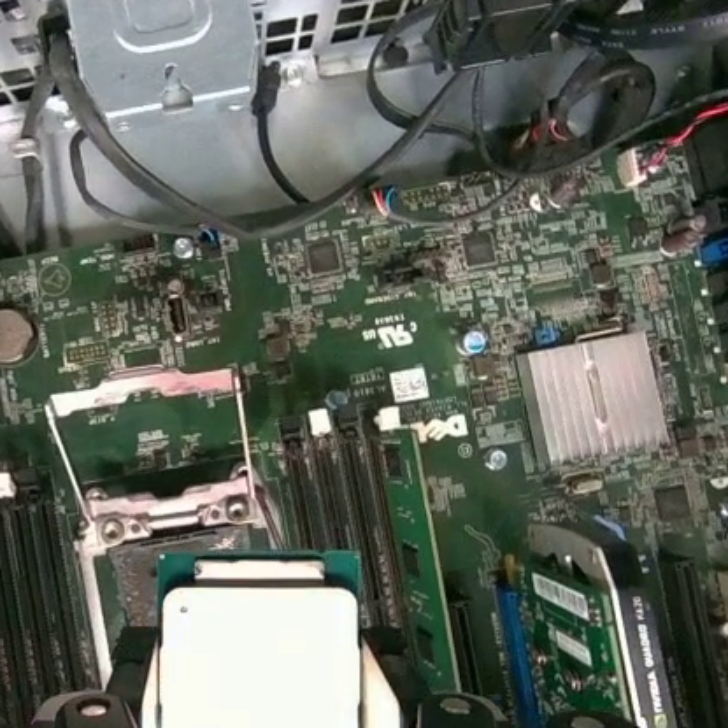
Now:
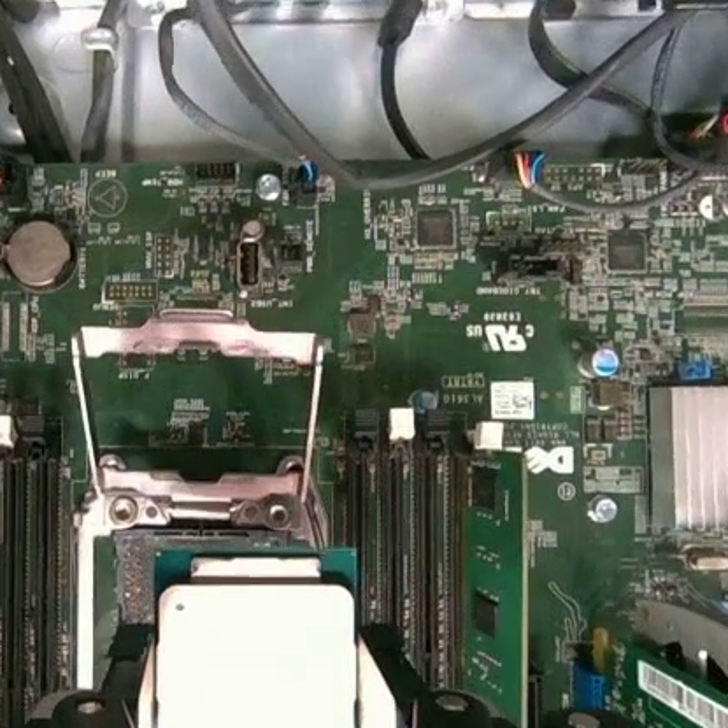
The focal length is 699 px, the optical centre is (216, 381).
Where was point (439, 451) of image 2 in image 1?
[356, 437]
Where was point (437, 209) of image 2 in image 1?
[322, 242]
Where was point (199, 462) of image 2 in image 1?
[166, 481]
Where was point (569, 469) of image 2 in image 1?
[464, 432]
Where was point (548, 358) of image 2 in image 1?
[432, 346]
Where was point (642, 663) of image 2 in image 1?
[534, 575]
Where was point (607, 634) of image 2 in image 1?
[513, 557]
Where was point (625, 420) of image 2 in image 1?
[501, 384]
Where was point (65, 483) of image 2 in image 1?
[62, 518]
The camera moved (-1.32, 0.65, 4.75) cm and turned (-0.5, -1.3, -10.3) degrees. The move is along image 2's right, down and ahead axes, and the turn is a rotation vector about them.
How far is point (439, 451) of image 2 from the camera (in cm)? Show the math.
Match in image 1: (356, 437)
Lens distortion: small
Corrected for the turn = (356, 437) rotated by (0.5, 1.3, 10.3) degrees = (361, 457)
Disparity in x = 361 - 439 = -78 px
Pixels from centre = 361 - 216 = 145 px
Depth = (focal length · move right - pixels from centre · move ahead) / disparity = (699 · (-1.32) - 145 · 4.75) / (-78) = (-922.68 - 688.75) / (-78) = -1611.43 / (-78) = 20.7 cm
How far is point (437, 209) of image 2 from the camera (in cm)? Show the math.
Match in image 1: (322, 242)
Lens distortion: small
Corrected for the turn = (322, 242) rotated by (0.5, 1.3, 10.3) degrees = (362, 258)
Disparity in x = 362 - 437 = -75 px
Pixels from centre = 362 - 216 = 146 px
Depth = (focal length · move right - pixels from centre · move ahead) / disparity = (699 · (-1.32) - 146 · 4.75) / (-75) = (-922.68 - 693.5) / (-75) = -1616.18 / (-75) = 21.5 cm
